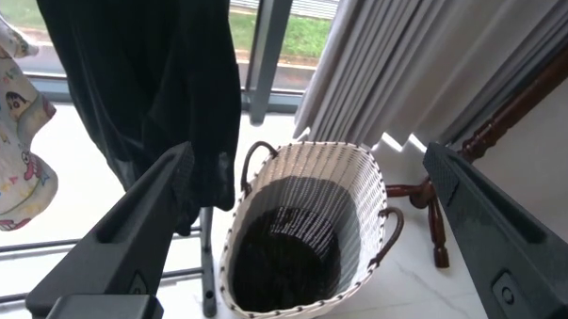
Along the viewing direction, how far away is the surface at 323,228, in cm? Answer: 104.6
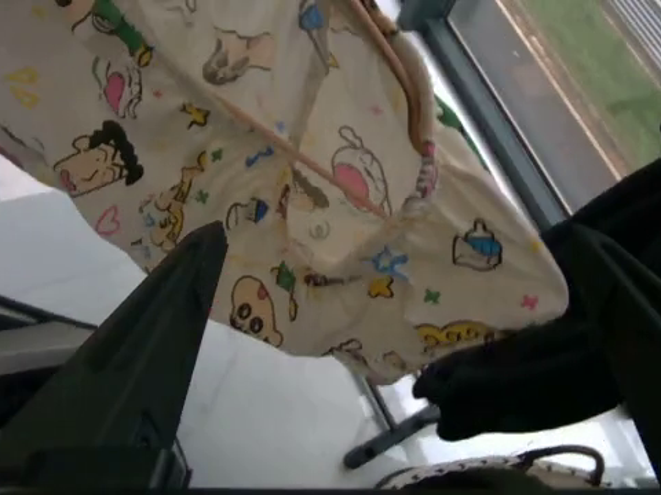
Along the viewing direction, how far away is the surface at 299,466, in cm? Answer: 101.4
